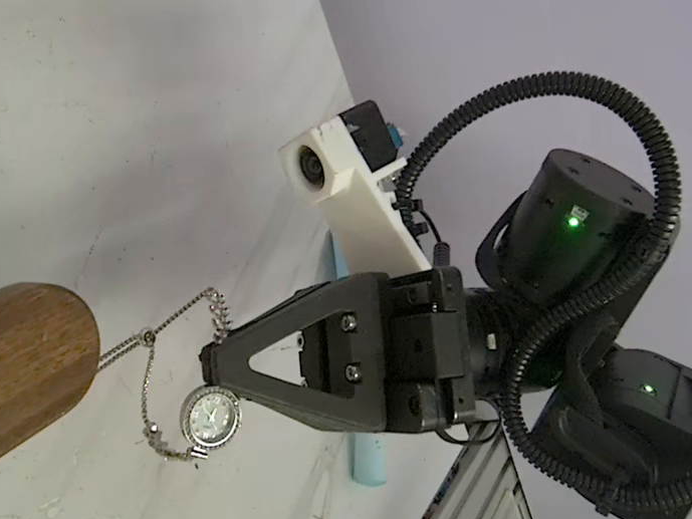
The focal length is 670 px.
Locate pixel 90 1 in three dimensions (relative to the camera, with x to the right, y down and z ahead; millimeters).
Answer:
(-157, -147, 404)

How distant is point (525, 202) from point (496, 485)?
46.9cm

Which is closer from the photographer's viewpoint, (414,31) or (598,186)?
(598,186)

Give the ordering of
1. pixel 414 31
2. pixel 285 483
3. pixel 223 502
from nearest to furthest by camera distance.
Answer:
pixel 223 502, pixel 285 483, pixel 414 31

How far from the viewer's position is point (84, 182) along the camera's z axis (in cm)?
37.2

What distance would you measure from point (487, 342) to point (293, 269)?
20.9cm

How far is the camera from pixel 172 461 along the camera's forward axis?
38.0cm

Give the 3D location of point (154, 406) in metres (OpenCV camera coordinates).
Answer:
(-0.113, 0.080, 0.380)

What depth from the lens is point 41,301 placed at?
240 millimetres

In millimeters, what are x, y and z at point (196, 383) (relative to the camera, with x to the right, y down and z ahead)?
(-95, 73, 410)

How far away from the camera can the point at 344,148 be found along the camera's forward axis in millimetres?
324

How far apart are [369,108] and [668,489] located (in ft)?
0.722

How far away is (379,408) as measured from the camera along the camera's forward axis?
0.991 ft

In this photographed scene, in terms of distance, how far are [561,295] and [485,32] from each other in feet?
1.236

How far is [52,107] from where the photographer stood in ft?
1.191

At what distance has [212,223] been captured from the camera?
45.2 centimetres

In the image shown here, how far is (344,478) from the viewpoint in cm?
51.6

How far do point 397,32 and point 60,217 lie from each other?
0.425m

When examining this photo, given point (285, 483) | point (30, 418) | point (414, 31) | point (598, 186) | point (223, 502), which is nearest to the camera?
point (30, 418)

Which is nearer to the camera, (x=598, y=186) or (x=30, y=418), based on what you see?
(x=30, y=418)

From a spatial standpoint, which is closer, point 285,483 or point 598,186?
point 598,186

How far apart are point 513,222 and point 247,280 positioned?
0.196 meters

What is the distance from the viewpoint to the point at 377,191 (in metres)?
0.327
